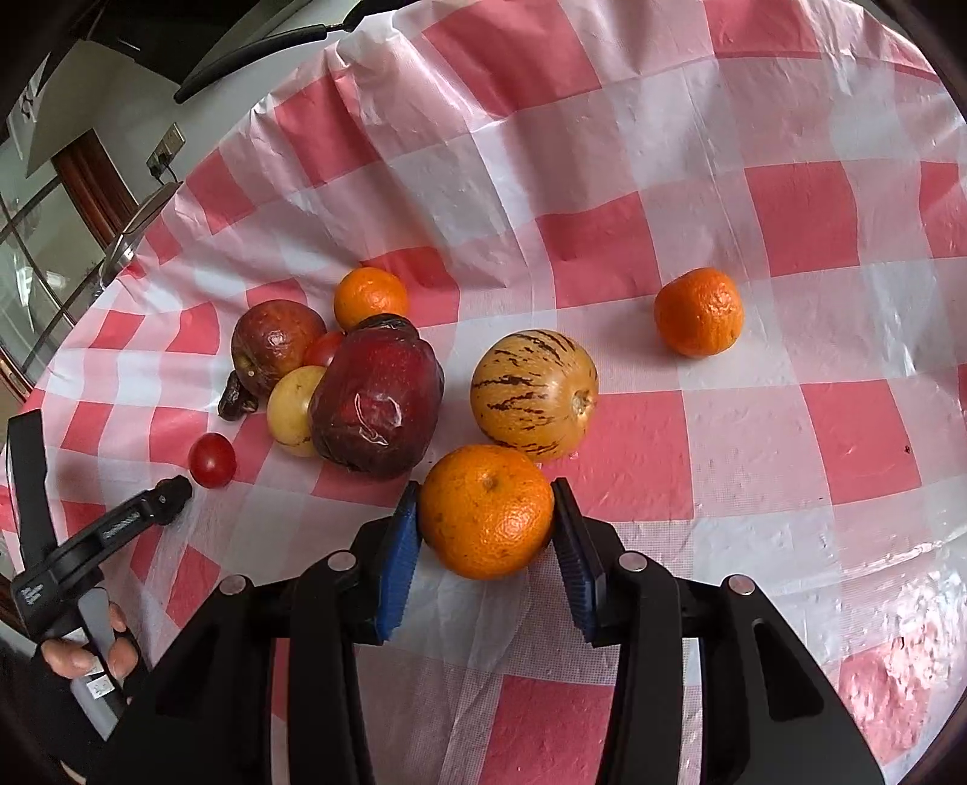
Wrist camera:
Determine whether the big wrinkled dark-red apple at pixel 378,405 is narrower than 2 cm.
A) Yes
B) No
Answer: B) No
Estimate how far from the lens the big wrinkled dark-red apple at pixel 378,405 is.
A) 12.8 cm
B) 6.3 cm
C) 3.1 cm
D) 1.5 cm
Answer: A) 12.8 cm
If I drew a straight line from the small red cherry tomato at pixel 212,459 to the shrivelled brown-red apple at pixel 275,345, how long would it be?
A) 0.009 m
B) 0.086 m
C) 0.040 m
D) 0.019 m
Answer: B) 0.086 m
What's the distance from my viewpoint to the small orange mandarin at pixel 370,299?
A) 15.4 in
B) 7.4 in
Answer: B) 7.4 in
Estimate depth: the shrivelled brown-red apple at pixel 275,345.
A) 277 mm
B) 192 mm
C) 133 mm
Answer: B) 192 mm
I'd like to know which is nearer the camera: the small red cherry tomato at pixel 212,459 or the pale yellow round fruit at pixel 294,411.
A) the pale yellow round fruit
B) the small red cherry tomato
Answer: A) the pale yellow round fruit
